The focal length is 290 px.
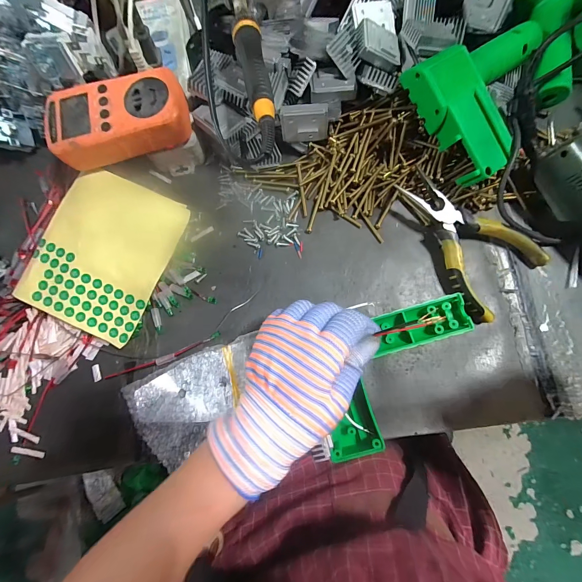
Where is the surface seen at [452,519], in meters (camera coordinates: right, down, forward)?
(0.174, 0.245, 0.312)

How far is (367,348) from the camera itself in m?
0.215

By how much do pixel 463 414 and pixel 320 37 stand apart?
386 millimetres

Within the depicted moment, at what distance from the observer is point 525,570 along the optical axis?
2.891 feet

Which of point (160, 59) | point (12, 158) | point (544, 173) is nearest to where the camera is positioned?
point (544, 173)

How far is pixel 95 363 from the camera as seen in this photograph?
0.295m

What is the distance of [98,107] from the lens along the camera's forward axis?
0.269 m

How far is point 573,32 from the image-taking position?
0.938 ft

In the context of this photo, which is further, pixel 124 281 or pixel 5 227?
pixel 5 227

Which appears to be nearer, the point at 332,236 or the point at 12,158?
the point at 332,236

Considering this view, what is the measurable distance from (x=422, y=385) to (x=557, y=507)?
1.109 metres

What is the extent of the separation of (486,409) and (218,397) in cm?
24.2

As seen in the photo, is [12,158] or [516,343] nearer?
[516,343]

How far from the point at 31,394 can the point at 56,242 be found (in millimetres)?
156

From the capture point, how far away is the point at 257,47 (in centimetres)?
24.6

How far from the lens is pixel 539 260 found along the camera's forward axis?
0.275 m

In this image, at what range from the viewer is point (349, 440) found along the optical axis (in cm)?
26.5

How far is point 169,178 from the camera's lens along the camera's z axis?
12.69 inches

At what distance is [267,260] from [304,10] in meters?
0.292

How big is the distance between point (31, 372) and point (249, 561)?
0.284 m

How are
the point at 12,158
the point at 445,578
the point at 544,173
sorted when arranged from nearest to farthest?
the point at 445,578
the point at 544,173
the point at 12,158

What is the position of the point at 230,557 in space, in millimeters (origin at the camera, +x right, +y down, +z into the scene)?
(-61, 268, 292)

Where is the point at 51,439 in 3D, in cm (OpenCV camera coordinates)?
(-24.5, 15.2, 29.8)
